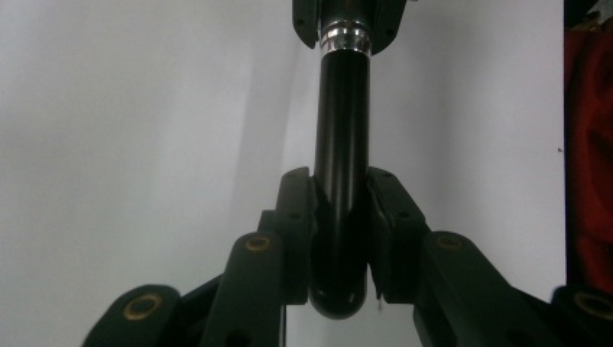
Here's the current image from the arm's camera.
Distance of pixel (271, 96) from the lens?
Approximately 0.155 metres.
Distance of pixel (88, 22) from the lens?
Approximately 0.158 metres.
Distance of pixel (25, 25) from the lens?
Approximately 0.155 metres.
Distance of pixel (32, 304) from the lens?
Approximately 0.127 metres.
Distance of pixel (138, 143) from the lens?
Approximately 0.145 metres.
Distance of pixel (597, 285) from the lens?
Approximately 0.184 metres.
